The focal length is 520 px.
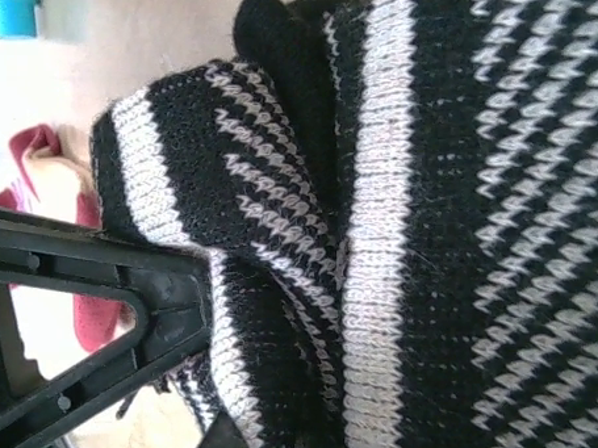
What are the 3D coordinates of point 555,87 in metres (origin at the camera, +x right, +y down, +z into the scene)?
(0.031, -0.016, 0.065)

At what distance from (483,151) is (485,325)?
0.075ft

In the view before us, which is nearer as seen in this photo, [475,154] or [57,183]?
[475,154]

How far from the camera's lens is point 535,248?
66 millimetres

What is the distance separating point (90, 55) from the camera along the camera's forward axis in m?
0.24

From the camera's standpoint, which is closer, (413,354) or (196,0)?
(413,354)

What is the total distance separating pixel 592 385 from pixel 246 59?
2.86 inches

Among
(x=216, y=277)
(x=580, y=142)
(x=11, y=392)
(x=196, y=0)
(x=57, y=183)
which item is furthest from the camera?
(x=57, y=183)

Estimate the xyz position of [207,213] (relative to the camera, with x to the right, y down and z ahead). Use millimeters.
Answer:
(-15, -2, 83)

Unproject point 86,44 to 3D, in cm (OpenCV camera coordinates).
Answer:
(-10.1, -8.5, 24.4)

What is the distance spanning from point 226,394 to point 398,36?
0.194 ft

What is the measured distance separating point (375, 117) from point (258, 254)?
27 millimetres

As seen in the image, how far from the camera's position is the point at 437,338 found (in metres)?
0.07

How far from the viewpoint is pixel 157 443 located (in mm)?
224

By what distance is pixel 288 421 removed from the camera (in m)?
0.07

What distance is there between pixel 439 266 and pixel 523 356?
0.62 inches

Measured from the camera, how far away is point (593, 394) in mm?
63

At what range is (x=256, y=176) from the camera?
0.08 meters

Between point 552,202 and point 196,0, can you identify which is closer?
point 552,202

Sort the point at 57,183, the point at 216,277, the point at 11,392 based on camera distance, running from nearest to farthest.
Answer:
the point at 216,277
the point at 11,392
the point at 57,183

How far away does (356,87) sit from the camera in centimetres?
8.2

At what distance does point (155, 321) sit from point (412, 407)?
5.0cm

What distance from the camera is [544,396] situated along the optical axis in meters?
0.07
